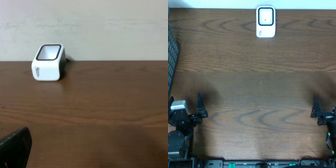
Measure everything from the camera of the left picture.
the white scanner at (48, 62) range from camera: 0.455 m
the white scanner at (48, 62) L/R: left
